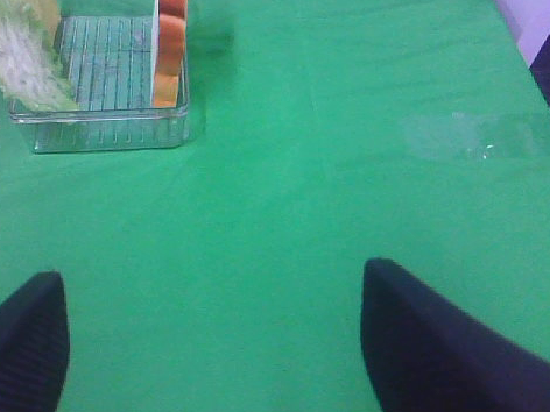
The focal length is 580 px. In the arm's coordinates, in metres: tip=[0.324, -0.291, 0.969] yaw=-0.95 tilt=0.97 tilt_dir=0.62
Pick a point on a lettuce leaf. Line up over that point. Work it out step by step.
Lettuce leaf: at (9, 48)
Where the gripper would land: below the picture
Error right in the picture: about -0.142 m
Error up in the picture: about 0.281 m
Picture right, in the arm's axes = (cos(yaw), sin(yaw)) = (cos(-0.95), sin(-0.95)) = (0.582, -0.813)
Picture up, in the arm's axes = (-sin(yaw), cos(yaw)) = (0.813, 0.582)
Move = error right * picture right + error up * picture up = -0.142 * (0.582, -0.813) + 0.281 * (0.813, 0.582) = (0.146, 0.279) m
Target = tip + move = (0.324, -0.291) + (0.146, 0.279) = (0.470, -0.012) m
Distance to move = sqrt(0.146^2 + 0.279^2) = 0.315 m
Lined up before moving (within 0.02 m)? 0.315 >= 0.02, so no
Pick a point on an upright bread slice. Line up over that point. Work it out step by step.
Upright bread slice: at (171, 1)
Where the gripper would land: below the picture
Error right in the picture: about -0.017 m
Error up in the picture: about 0.275 m
Picture right, in the arm's axes = (cos(yaw), sin(yaw)) = (cos(-0.95), sin(-0.95)) = (0.582, -0.813)
Picture up, in the arm's axes = (-sin(yaw), cos(yaw)) = (0.813, 0.582)
Move = error right * picture right + error up * picture up = -0.017 * (0.582, -0.813) + 0.275 * (0.813, 0.582) = (0.214, 0.174) m
Target = tip + move = (0.324, -0.291) + (0.214, 0.174) = (0.538, -0.117) m
Distance to move = sqrt(0.214^2 + 0.174^2) = 0.276 m
Lined up before moving (within 0.02 m)? 0.276 >= 0.02, so no
